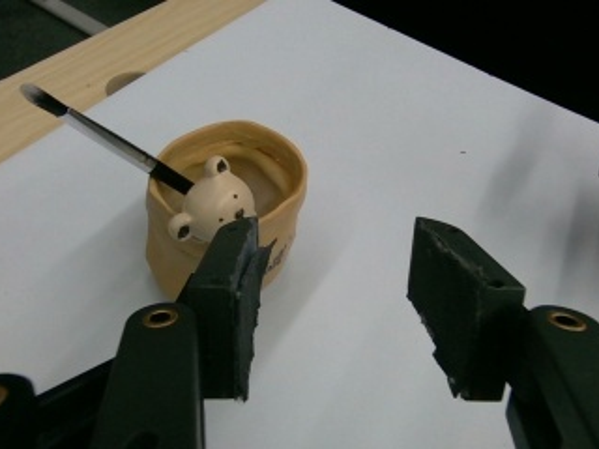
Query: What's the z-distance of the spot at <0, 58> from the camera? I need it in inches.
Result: Approximately 52.3 inches.
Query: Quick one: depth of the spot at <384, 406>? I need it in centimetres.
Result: About 21.9 centimetres from the camera.
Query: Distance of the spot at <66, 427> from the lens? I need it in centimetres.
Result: About 6.2 centimetres.
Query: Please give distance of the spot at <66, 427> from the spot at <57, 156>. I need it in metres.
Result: That's roughly 0.265 metres.
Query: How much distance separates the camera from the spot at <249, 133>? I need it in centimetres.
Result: About 21.8 centimetres from the camera.
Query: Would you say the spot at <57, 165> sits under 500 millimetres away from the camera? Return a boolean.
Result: true
